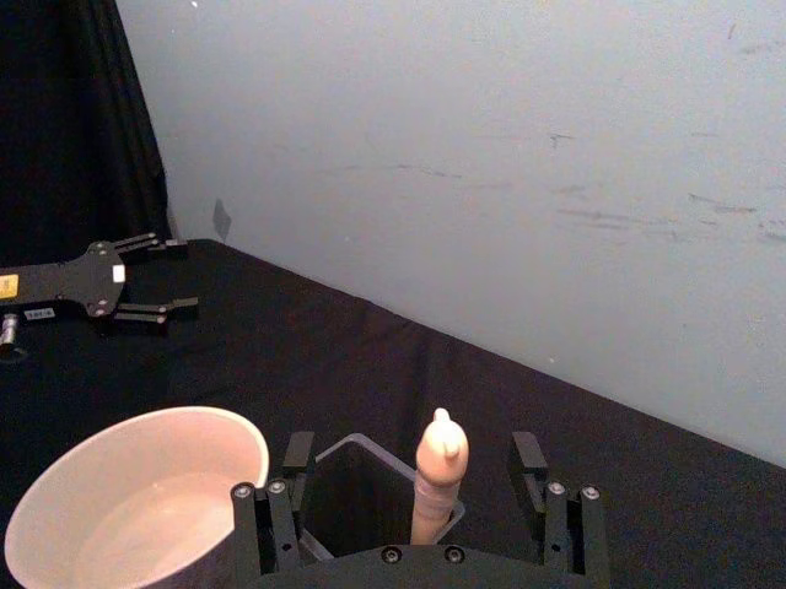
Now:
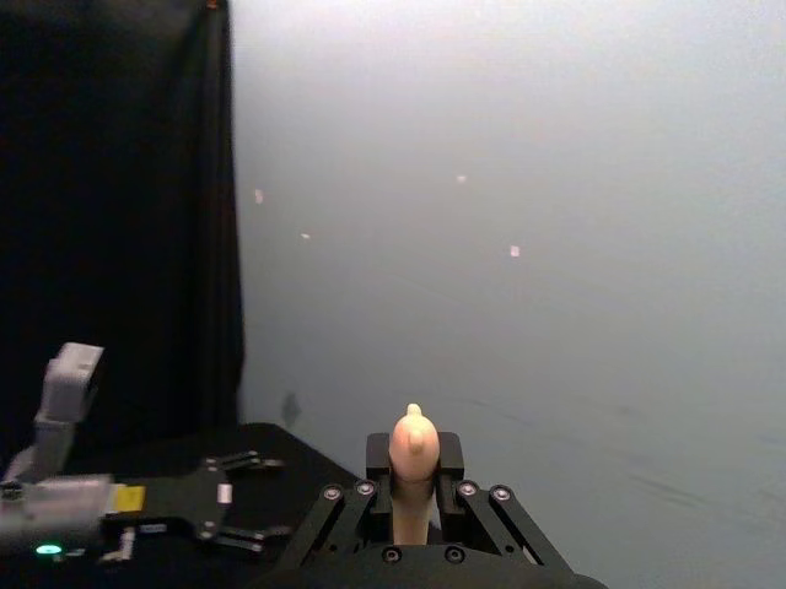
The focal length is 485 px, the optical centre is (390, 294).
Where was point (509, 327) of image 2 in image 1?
[429, 65]
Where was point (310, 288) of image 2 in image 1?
[212, 72]
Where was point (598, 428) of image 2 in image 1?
[528, 165]
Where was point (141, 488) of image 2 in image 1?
[15, 276]
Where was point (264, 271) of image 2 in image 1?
[160, 63]
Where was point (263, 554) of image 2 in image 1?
[169, 325]
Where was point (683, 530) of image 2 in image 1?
[609, 255]
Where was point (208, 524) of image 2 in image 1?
[101, 303]
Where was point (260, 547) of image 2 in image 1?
[165, 319]
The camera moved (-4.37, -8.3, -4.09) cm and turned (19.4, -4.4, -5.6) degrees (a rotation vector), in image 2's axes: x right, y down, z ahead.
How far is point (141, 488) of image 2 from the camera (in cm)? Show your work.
Same point in image 1: (15, 276)
Lens distortion: small
With the camera's turn undone = (15, 276) rotated by (-19.4, 4.4, 5.6) degrees = (56, 406)
Shift in x = 56 - 141 = -85 px
Pixels from centre = 56 - 390 = -334 px
Depth = (focal length * move right - pixels from centre * move ahead) / shift = (485 * (-4.37) - (-334) * (-4.09)) / (-85) = (-2119.45 - 1366.06) / (-85) = -3485.51 / (-85) = 41.0 cm
